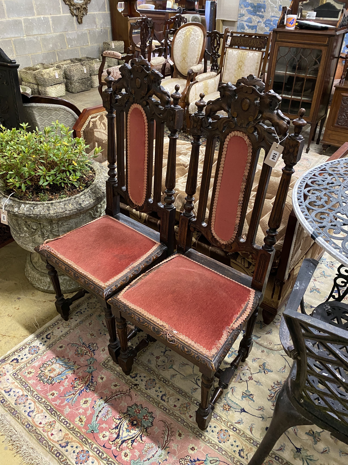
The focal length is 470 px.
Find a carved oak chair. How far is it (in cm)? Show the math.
Location: (197, 278)
Endpoints: (197, 423), (259, 80)
Size in pixels = √((259 - 197)² + (423 - 80)²) = 349 px
Actual size ≈ 121.1 cm
Depth = focal length × actual size / size in pixels = 470 × 121.1 / 349 = 163.1 cm
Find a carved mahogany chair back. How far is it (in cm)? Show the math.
Location: (240, 170)
Endpoints: (249, 77), (253, 285)
Size in pixels = √((253 - 249)² + (285 - 77)²) = 208 px
Actual size ≈ 72.0 cm
Depth = focal length × actual size / size in pixels = 470 × 72.0 / 208 = 162.7 cm
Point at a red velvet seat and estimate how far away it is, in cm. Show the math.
Location: (190, 303)
Endpoints: (124, 289), (247, 317)
Size in pixels = √((247 - 124)² + (317 - 289)²) = 126 px
Actual size ≈ 43.4 cm
Depth = focal length × actual size / size in pixels = 470 × 43.4 / 126 = 161.9 cm
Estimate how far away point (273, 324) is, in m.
2.14
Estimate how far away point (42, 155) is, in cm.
204.3
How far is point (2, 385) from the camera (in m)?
1.84
